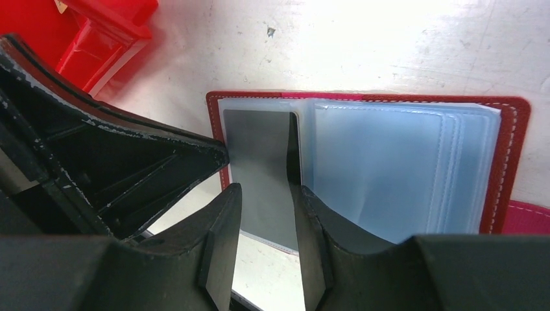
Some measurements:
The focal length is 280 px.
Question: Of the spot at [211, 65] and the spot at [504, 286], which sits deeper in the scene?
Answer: The spot at [211, 65].

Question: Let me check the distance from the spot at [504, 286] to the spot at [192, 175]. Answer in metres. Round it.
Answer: 0.16 m.

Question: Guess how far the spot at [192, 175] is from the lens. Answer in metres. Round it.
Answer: 0.17 m.

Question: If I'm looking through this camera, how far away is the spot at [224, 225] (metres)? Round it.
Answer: 0.09 m.

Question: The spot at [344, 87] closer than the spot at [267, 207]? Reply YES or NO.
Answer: YES.

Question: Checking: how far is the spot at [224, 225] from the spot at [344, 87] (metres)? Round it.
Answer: 0.08 m.

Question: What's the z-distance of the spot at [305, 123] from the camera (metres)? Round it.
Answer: 0.14 m.

